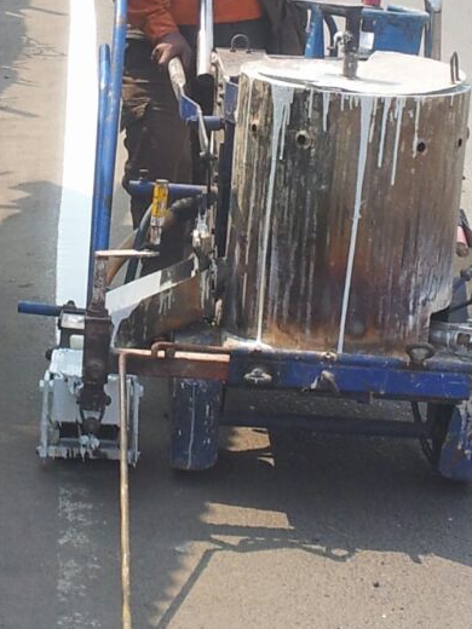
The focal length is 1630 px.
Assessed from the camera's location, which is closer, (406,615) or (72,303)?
(406,615)

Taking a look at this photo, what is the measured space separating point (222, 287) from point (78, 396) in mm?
478

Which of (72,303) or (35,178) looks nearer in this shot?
(72,303)

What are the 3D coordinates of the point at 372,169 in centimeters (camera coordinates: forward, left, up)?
(398, -33, 35)

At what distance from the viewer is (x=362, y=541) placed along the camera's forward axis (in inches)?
164

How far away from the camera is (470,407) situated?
423 centimetres

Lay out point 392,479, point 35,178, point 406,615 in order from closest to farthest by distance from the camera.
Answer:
point 406,615, point 392,479, point 35,178

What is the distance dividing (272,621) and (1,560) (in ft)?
2.21

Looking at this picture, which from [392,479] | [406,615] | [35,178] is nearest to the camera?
[406,615]

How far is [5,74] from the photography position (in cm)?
895

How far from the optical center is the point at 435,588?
3964 mm

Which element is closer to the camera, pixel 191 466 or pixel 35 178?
pixel 191 466

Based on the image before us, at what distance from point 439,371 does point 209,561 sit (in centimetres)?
75

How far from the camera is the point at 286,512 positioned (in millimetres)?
4285

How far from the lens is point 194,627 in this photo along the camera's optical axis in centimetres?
372

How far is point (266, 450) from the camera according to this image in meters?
4.63

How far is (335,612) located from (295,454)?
0.85 metres

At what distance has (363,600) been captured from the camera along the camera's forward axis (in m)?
3.89

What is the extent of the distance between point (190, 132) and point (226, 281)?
89 cm

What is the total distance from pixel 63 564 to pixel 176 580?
274 mm

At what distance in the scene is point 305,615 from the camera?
12.5ft

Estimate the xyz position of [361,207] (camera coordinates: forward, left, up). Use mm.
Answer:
(4010, -305, 263)

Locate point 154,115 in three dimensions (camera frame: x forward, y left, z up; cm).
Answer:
(510, 26, 63)
